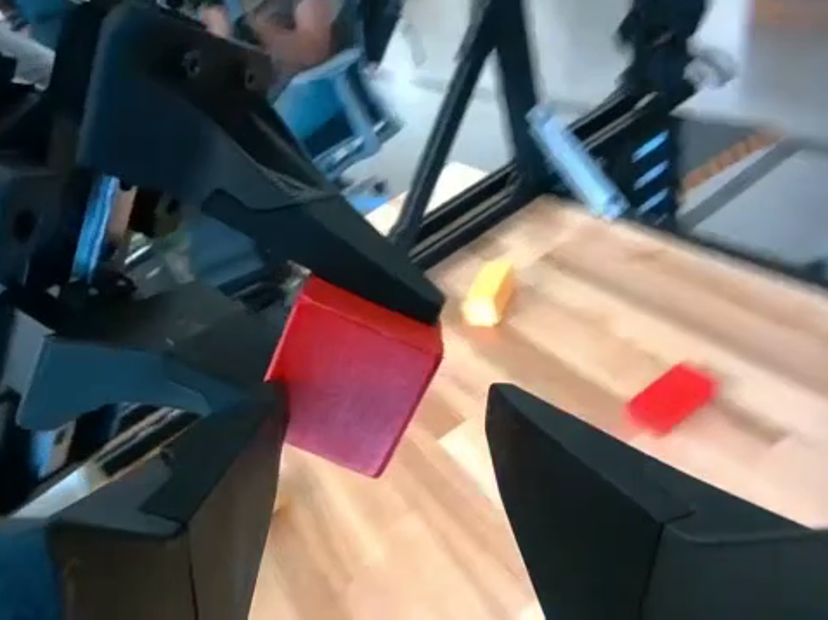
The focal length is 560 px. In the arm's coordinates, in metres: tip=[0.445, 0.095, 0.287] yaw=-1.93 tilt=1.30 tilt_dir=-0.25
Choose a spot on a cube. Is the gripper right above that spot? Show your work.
Cube: at (354, 376)
Spot straight below the gripper: below the image
Error right in the image ≈ -0.006 m
Error up in the image ≈ 0.008 m
Image right, in the arm's axes = (cos(yaw), sin(yaw)) = (cos(-1.93), sin(-1.93)) = (-0.352, -0.936)
Image up, in the arm's axes = (-sin(yaw), cos(yaw)) = (0.936, -0.352)
Move = error right · image right + error up · image up = -0.006 · (-0.352, -0.936) + 0.008 · (0.936, -0.352) = (0.010, 0.003) m
New position = tip + move = (0.445, 0.095) + (0.010, 0.003) = (0.455, 0.098) m
Length of the move = √(0.010² + 0.003²) = 0.010 m
Lined up (within 0.02 m)? 0.010 < 0.02, so yes
